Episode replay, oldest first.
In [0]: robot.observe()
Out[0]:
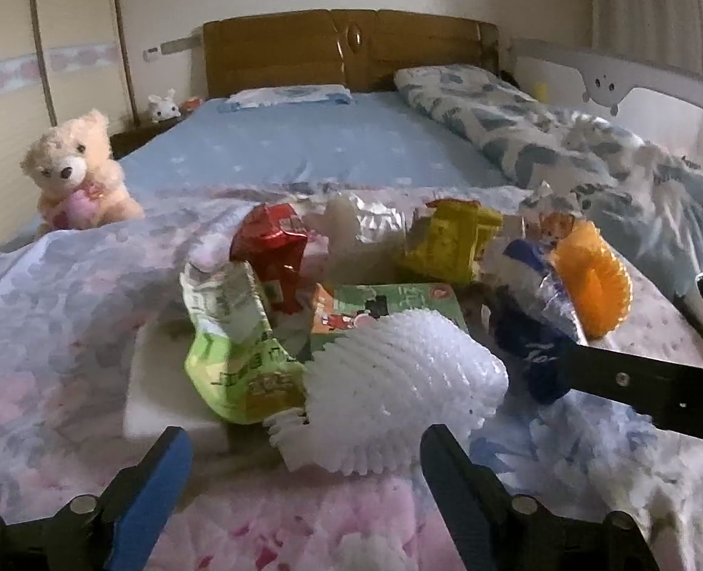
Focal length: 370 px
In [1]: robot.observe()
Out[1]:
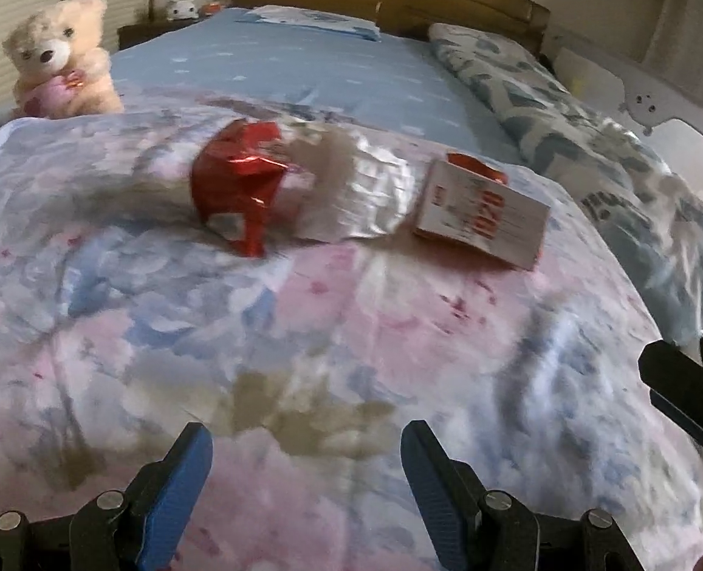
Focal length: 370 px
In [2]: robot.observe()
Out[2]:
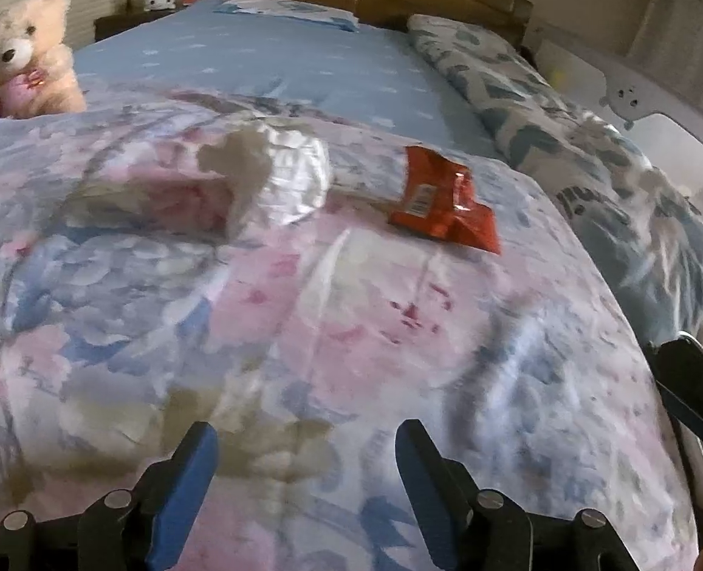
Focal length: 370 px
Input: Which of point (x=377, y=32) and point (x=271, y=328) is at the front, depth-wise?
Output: point (x=271, y=328)
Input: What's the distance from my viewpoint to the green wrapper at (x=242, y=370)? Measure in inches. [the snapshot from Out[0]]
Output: 7
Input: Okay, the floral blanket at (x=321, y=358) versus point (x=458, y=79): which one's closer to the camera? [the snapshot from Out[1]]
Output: floral blanket at (x=321, y=358)
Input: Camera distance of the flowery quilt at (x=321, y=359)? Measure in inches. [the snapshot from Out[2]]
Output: 7
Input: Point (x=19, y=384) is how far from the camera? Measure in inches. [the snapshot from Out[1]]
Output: 5
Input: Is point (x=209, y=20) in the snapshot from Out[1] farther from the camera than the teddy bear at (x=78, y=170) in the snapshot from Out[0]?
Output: Yes
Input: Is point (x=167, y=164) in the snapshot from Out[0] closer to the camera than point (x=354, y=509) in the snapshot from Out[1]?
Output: No
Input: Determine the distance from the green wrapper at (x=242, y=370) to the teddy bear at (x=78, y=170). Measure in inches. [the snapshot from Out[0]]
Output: 17
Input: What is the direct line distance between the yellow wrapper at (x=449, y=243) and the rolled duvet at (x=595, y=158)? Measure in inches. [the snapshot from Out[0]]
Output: 24
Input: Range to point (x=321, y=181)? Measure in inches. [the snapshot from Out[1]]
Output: 8
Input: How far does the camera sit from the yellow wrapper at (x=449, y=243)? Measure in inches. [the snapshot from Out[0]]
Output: 9
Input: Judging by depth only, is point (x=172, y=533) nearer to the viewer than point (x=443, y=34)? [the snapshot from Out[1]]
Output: Yes
